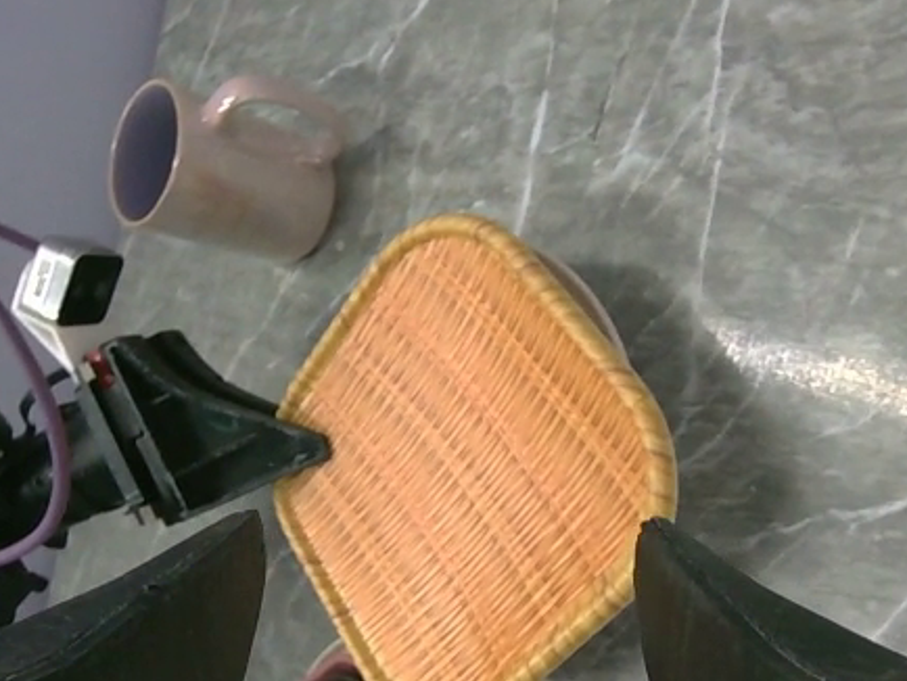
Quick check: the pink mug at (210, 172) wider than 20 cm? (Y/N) N
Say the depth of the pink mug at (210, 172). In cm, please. 47.1 cm
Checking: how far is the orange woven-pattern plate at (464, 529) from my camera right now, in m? 0.363 m
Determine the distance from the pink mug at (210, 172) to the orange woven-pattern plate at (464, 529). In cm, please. 26.6 cm
